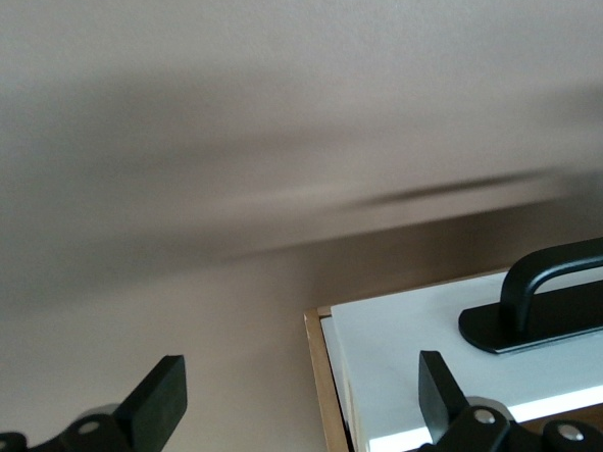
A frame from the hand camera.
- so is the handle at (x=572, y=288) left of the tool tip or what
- no
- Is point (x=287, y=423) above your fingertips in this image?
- No.
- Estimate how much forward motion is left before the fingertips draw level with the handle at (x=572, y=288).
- In the pointing direction, the distance still to close between the jaws and the handle at (x=572, y=288) is 8.4 cm.
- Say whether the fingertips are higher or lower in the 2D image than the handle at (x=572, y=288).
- The fingertips are lower in the 2D image.
